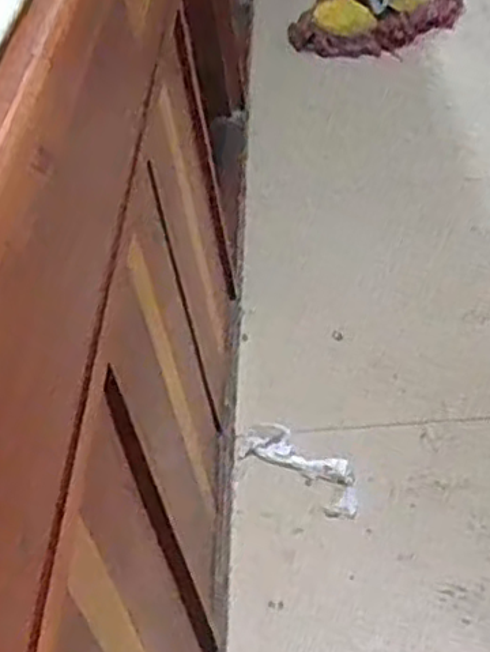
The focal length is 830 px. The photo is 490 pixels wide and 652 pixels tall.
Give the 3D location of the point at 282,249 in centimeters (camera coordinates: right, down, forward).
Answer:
(7.1, -13.4, 156.5)

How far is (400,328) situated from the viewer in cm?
146.8

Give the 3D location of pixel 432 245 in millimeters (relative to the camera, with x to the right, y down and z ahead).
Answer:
(321, -133, 1438)

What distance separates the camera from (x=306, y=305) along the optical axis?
154.3 centimetres

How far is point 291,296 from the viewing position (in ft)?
5.027

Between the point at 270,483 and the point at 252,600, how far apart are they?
0.563ft

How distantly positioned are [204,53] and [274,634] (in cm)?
108.3

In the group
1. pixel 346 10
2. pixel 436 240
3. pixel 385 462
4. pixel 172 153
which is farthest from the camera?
pixel 346 10

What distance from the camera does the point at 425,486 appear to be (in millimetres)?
1032

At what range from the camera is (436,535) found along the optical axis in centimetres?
96.8

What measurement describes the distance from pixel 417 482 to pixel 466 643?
0.772ft

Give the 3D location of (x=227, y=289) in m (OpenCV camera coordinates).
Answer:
(-0.023, -0.051, 1.279)

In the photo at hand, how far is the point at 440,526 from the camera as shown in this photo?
0.976 m

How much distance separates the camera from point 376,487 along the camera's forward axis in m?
1.032

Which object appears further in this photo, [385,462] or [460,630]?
[385,462]

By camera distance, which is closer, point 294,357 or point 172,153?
point 172,153

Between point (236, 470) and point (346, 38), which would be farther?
point (346, 38)

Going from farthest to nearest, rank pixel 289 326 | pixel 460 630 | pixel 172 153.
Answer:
1. pixel 289 326
2. pixel 172 153
3. pixel 460 630

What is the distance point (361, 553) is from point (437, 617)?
0.123 metres

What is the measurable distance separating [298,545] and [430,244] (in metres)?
0.657

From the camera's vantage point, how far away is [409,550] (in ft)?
3.144

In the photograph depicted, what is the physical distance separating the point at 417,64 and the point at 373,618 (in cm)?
138.1
